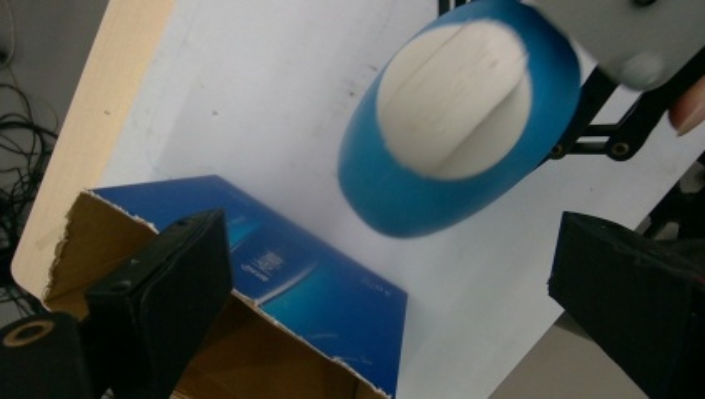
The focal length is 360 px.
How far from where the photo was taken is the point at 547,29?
89mm

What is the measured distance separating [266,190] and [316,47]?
0.509ft

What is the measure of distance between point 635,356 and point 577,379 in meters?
1.110

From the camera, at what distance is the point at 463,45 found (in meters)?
0.070

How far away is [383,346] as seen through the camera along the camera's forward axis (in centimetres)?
26.3

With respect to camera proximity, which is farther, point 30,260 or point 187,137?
point 30,260

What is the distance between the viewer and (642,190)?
32.6cm

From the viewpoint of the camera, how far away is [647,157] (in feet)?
1.053

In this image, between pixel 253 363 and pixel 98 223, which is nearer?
pixel 98 223

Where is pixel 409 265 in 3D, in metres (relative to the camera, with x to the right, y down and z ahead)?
(0.059, 0.067, 0.375)

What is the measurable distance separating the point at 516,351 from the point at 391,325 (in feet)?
0.533

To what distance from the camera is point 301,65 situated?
36.1cm

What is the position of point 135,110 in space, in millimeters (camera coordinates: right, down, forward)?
(-244, -100, 402)

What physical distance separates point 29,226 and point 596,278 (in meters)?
0.633

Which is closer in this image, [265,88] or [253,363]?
[253,363]

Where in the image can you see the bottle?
[399,200]

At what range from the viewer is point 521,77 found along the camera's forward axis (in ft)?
0.226

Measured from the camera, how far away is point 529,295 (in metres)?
0.359
